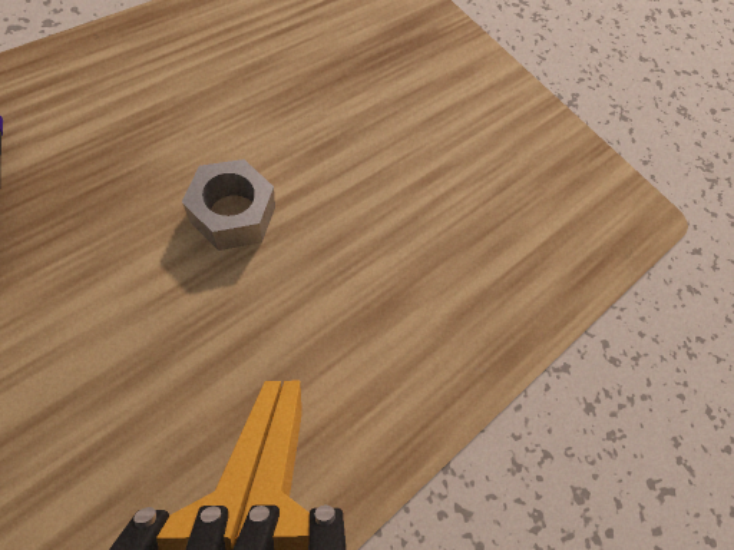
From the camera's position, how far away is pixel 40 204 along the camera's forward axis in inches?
7.55

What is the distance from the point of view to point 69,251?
0.186 metres

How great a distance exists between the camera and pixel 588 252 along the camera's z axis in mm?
223

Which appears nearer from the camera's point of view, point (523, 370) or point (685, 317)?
point (523, 370)

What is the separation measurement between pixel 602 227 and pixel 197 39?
0.757 ft

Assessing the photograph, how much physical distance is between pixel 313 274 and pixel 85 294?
90 mm

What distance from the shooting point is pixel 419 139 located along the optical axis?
0.235 m

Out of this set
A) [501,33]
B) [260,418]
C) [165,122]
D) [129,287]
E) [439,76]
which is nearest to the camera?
[260,418]

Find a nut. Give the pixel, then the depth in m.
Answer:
(222, 186), 0.199 m

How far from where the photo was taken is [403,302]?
0.198m

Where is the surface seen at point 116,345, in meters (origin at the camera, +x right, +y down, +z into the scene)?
(-0.095, 0.027, 0.174)

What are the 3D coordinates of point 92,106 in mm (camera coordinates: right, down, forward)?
(-129, -79, 215)

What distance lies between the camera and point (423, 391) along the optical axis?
184 mm

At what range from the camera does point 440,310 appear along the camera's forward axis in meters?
0.199

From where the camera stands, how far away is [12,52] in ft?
0.723

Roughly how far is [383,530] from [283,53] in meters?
0.231

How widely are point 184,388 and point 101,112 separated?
138 millimetres
